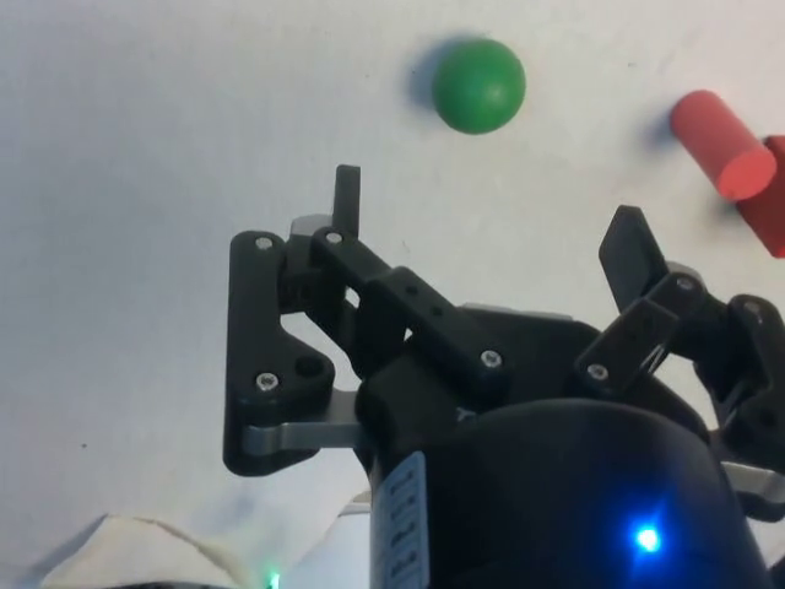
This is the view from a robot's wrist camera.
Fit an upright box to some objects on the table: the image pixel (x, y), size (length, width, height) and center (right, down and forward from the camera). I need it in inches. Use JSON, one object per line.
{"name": "green ball", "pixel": [480, 85], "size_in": [1.5, 1.5, 1.6], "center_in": [1.5, -4.1, 14.1]}
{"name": "red cylinder", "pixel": [739, 166], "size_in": [1.2, 1.1, 2.4], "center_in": [6.5, -3.1, 15.1]}

